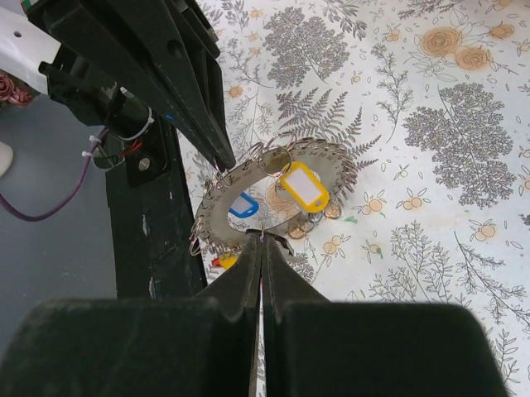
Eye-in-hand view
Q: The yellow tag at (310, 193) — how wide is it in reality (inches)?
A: 0.9 in
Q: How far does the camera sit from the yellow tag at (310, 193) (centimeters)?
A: 24.2 cm
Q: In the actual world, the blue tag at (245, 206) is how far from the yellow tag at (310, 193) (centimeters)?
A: 5.4 cm
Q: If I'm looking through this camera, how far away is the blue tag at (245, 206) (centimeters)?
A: 26.3 cm
